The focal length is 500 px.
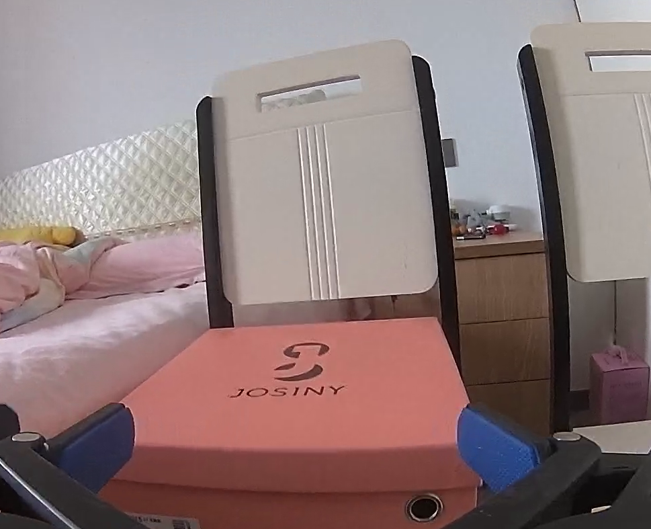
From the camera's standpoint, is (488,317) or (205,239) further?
(488,317)

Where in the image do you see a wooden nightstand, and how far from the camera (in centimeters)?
(498, 304), 101.8 centimeters

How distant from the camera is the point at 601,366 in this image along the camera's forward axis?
1093 mm

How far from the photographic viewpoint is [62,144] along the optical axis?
1.750 m

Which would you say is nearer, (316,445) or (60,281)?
(316,445)

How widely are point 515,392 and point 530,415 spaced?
0.069 m

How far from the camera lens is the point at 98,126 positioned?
1694mm

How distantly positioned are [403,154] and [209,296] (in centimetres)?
32.0

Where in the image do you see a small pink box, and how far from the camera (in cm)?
(619, 382), 104.7 cm

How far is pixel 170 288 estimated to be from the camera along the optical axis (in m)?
1.126

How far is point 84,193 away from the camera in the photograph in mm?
1638

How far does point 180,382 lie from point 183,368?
1.64 inches

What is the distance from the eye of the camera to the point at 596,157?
534 millimetres

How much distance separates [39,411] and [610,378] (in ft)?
3.854

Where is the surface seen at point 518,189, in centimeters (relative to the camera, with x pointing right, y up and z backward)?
(55.5, 21.6, -135.4)

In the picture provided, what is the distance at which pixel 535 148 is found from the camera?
0.554 meters

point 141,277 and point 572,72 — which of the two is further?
point 141,277

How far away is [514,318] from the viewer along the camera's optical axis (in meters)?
1.013

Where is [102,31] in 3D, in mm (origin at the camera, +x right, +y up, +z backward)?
(-857, 920, -1670)
